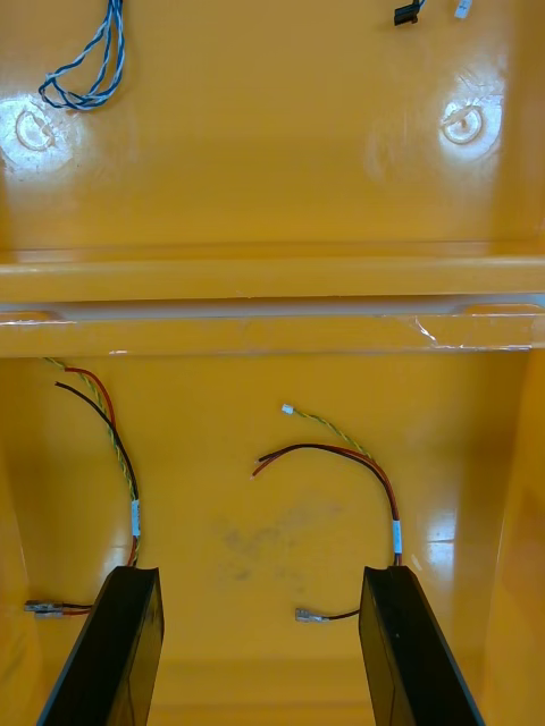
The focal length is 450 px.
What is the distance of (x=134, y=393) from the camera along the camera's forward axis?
0.815ft

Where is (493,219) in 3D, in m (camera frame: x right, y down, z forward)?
(0.117, -0.072, 0.225)

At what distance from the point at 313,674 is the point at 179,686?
0.092 meters

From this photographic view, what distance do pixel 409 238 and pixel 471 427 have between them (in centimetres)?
11.4

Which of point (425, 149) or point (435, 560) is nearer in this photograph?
point (425, 149)

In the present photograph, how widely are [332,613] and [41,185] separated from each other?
30.2 cm

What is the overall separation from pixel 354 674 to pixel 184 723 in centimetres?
12.0

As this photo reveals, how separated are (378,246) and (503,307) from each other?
7.4 centimetres

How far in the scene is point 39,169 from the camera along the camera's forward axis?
21.6cm

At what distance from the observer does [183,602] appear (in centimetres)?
28.5

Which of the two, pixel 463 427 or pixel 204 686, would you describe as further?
pixel 204 686

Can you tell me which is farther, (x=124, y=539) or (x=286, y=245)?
(x=124, y=539)

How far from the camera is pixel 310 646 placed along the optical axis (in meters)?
0.296

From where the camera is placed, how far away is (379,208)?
223 millimetres

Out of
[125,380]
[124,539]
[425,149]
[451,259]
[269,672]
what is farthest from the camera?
[269,672]

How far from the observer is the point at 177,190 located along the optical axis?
8.65 inches

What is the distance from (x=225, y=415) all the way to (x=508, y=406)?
0.526 ft

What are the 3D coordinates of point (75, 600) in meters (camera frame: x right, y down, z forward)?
(-0.120, 0.153, 0.285)

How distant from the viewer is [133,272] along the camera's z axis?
169 mm

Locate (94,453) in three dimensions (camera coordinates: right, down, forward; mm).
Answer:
(-97, 52, 258)

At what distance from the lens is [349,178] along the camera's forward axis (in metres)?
0.219

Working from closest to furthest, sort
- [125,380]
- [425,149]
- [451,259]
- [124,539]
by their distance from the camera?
[451,259] < [425,149] < [125,380] < [124,539]

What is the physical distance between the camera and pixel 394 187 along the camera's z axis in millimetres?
220
